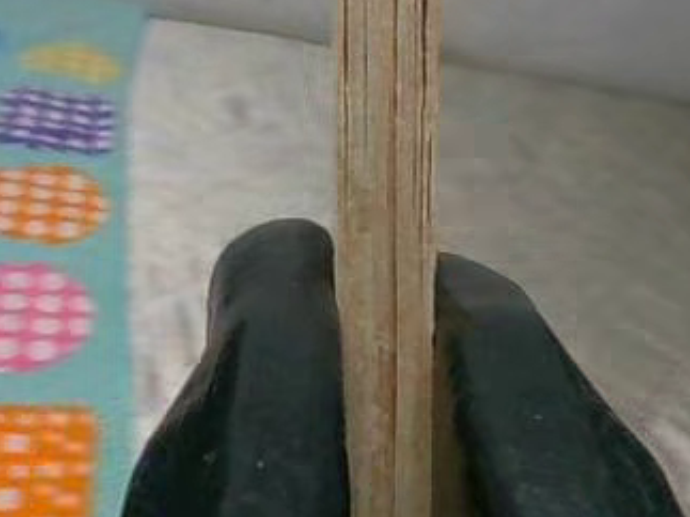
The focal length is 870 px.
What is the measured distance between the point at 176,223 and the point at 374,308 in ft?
2.55

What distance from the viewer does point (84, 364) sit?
648mm

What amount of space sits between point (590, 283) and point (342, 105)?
885 mm

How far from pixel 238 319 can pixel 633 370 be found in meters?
0.79

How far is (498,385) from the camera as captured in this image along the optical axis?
2.66 inches

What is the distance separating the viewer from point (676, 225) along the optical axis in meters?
1.10

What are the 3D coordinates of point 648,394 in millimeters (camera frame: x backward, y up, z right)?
(-786, -119, 268)

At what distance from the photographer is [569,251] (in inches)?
38.11

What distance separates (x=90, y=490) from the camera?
55.7cm

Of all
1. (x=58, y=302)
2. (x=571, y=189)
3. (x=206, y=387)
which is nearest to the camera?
(x=206, y=387)

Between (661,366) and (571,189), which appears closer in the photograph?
(661,366)

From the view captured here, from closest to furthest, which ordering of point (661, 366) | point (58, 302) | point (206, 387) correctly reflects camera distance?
point (206, 387) → point (58, 302) → point (661, 366)

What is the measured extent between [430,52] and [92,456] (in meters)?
0.56

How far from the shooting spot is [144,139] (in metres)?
0.94

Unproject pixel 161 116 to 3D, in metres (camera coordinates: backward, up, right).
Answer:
(-0.996, 0.165, -0.213)

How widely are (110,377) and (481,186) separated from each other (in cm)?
55.8

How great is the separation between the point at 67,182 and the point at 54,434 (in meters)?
0.32

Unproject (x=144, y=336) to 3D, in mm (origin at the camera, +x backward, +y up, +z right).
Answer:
(-688, -62, -159)

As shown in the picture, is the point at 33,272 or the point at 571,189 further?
the point at 571,189

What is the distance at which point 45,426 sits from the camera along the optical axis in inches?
23.30

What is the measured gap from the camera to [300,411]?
6.3 cm

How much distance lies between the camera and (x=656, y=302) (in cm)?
92.3

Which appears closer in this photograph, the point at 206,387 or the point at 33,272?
the point at 206,387
